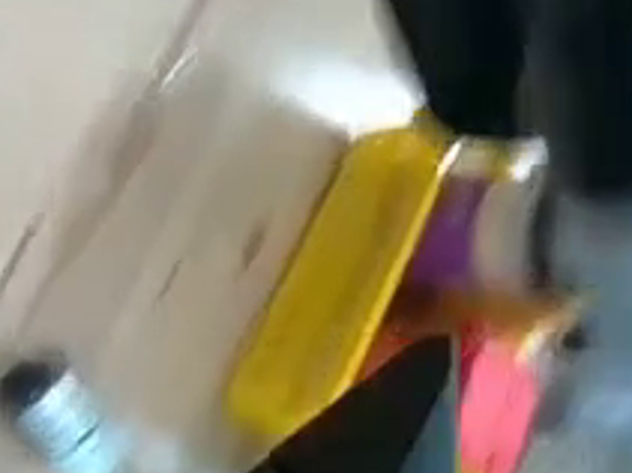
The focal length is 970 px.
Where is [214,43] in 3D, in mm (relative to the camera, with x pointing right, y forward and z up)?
(-33, 342, 65)

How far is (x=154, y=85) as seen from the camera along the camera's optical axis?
1.065ft

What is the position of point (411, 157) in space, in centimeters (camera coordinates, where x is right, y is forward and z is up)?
(3.7, 37.0, 3.0)

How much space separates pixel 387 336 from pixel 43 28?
0.510 ft

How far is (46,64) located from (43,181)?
0.033 meters

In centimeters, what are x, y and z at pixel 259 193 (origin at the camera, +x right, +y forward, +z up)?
(-1.9, 36.7, 1.6)

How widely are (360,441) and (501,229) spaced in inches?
10.75

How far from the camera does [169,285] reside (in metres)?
0.339

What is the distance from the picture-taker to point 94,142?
309mm

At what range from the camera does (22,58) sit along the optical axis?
28.8 cm

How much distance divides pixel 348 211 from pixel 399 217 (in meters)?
0.029

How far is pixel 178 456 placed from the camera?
13.79 inches

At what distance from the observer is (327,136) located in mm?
394

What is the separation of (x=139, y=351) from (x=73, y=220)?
0.168 feet

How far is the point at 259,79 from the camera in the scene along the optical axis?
360 millimetres

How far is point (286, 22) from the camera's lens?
368 mm

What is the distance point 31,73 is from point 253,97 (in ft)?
0.290

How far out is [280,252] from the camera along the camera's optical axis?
37.9 cm
